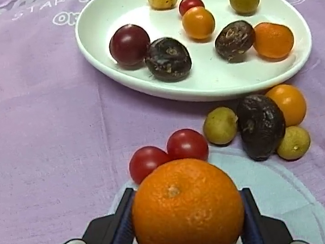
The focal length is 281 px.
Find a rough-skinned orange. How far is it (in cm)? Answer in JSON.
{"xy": [189, 215], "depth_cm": 8.9}
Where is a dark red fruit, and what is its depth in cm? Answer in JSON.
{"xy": [130, 45], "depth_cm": 23.9}
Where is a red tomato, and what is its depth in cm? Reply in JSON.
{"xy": [191, 5], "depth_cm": 30.5}
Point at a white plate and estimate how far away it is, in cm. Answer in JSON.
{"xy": [104, 16], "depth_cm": 30.9}
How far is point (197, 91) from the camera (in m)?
0.205
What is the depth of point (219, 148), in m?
0.214
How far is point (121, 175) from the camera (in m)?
0.197
